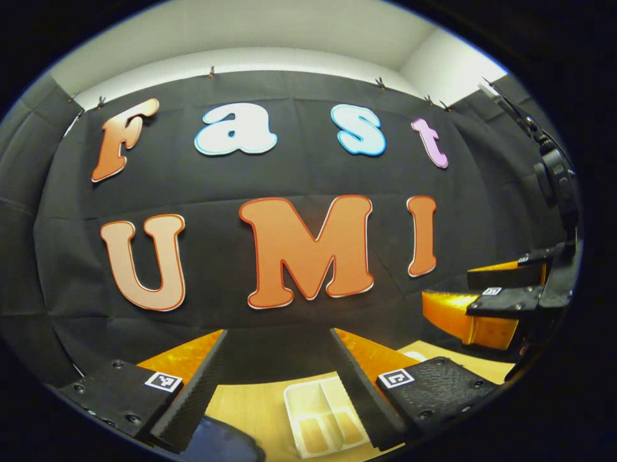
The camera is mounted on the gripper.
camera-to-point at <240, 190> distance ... 506 mm.
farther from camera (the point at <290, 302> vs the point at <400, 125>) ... The point at <400, 125>.
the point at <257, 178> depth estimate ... 518 mm.
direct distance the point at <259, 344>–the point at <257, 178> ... 540 mm.
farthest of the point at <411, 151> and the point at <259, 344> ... The point at <411, 151>.
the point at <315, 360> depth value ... 552 mm.
